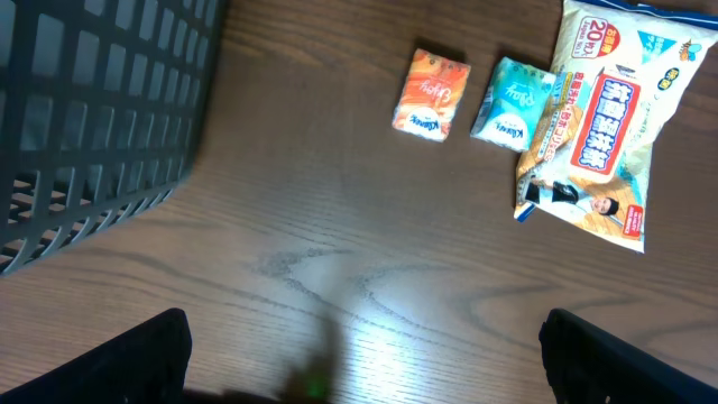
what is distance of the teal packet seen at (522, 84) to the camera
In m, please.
About 0.325 meters
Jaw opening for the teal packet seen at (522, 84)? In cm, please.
About 5.2 centimeters
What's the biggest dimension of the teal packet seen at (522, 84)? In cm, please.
About 7.4 centimeters
